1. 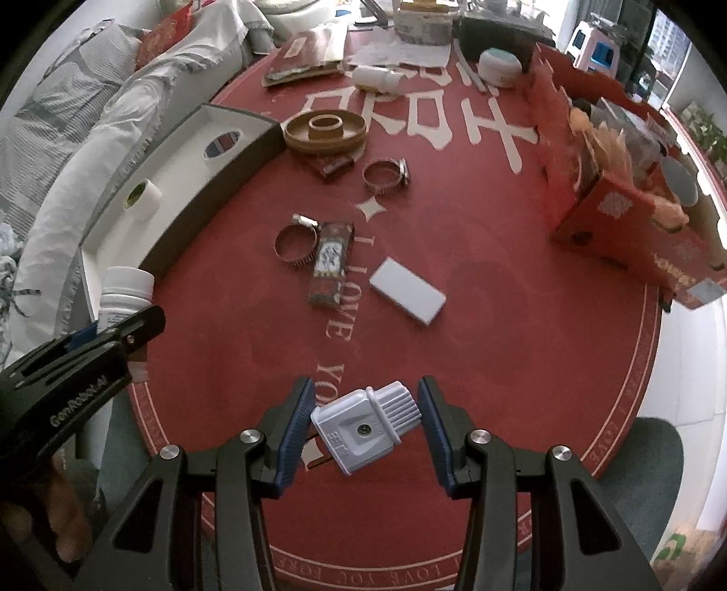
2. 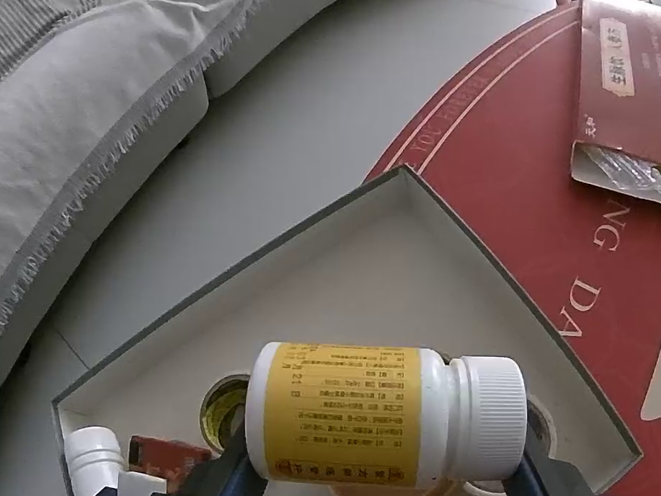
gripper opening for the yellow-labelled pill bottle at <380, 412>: 32 millimeters
